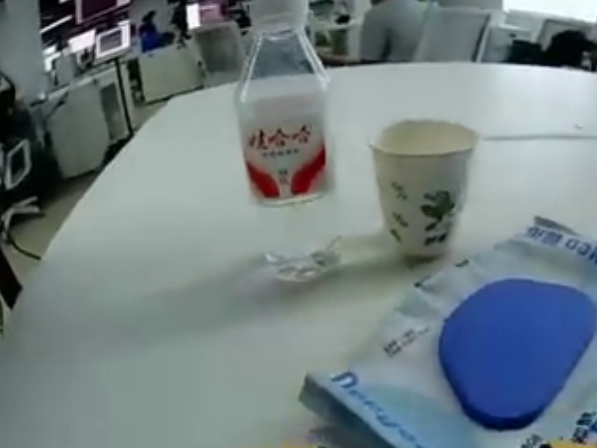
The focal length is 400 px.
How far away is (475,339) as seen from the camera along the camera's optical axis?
183 mm

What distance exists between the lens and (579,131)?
0.467m

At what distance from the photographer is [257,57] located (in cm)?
20.1

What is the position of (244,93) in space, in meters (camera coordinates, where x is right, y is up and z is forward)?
(-0.032, 0.068, 0.204)

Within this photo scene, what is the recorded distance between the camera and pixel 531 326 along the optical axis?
180 millimetres

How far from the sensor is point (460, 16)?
5.121 feet

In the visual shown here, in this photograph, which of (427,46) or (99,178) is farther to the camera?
(427,46)

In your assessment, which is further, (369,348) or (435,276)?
(435,276)

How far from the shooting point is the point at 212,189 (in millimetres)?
418

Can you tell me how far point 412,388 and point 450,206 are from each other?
0.391 feet

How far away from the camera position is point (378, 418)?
0.149 metres

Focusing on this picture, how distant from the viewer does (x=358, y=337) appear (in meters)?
0.215

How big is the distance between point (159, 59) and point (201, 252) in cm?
508.4

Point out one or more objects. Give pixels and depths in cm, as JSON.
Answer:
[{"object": "bottle", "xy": [286, 146], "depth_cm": 21.3}, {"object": "white bench", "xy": [116, 382], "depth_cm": 21.7}, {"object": "blue packet", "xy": [505, 361], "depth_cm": 16.6}, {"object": "paper cup", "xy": [424, 189], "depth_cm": 22.9}]

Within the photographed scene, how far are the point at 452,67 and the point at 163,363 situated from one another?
93.5 centimetres

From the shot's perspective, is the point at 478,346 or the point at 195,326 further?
the point at 195,326

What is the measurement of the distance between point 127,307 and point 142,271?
4.2 centimetres

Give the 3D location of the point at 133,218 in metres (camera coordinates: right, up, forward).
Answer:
(-0.178, 0.011, 0.402)
